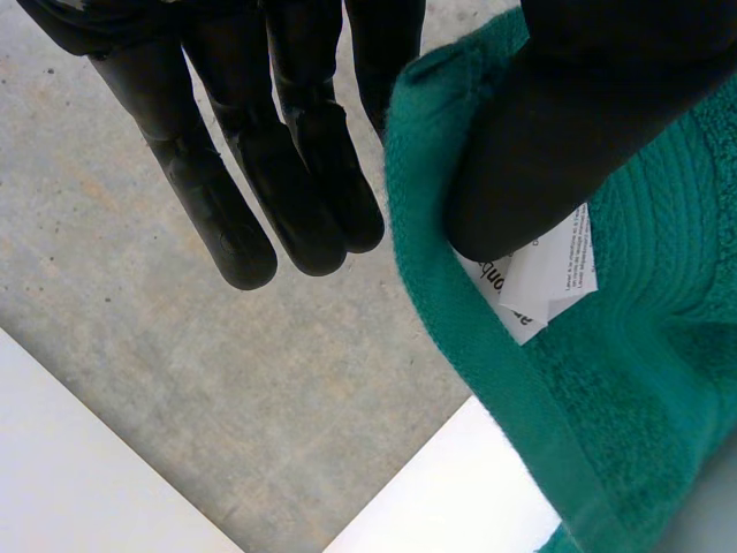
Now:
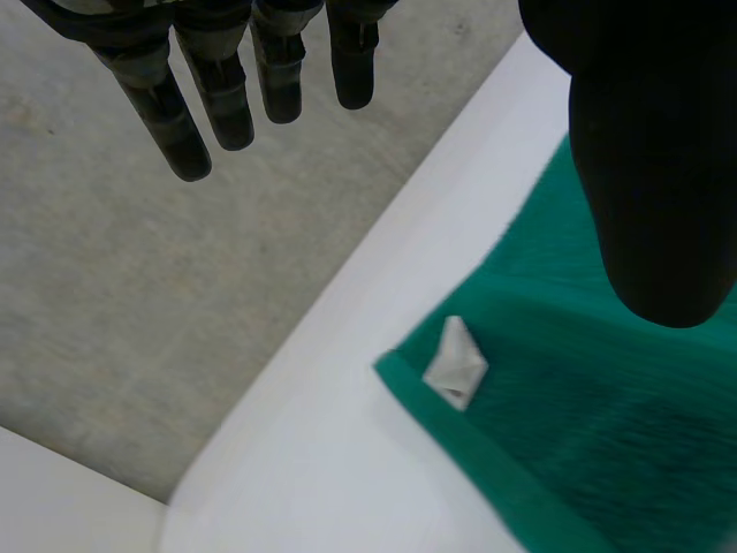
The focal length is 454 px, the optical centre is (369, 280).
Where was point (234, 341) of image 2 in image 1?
[373, 442]
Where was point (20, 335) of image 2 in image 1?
[201, 410]
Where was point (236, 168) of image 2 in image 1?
[397, 286]
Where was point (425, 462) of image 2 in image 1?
out of view
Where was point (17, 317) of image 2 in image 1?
[203, 394]
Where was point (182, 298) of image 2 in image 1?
[334, 396]
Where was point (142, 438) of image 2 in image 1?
[279, 521]
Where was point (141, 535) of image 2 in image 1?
out of view
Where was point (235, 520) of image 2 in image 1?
out of view
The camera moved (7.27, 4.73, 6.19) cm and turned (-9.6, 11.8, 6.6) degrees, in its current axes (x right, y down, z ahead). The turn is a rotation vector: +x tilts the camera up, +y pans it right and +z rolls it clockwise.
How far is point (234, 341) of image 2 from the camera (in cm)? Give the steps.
Match in image 1: (373, 442)
Lens distortion: small
Corrected for the turn = (373, 442) rotated by (9.6, -11.8, -6.6) degrees = (294, 366)
Disparity in x = 294 - 234 = 60 px
Pixels from centre = 294 - 369 = -75 px
Depth = (focal length * move right - pixels from centre * move ahead) / disparity = (454 * 7.27 - (-75) * 6.19) / 60 = (3300.58 - (-464.25)) / 60 = 3764.83 / 60 = 62.7 cm
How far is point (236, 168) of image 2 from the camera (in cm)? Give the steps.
Match in image 1: (397, 286)
Lens distortion: small
Corrected for the turn = (397, 286) rotated by (9.6, -11.8, -6.6) degrees = (299, 211)
Disparity in x = 299 - 236 = 63 px
Pixels from centre = 299 - 369 = -70 px
Depth = (focal length * move right - pixels from centre * move ahead) / disparity = (454 * 7.27 - (-70) * 6.19) / 63 = (3300.58 - (-433.3)) / 63 = 3733.88 / 63 = 59.3 cm
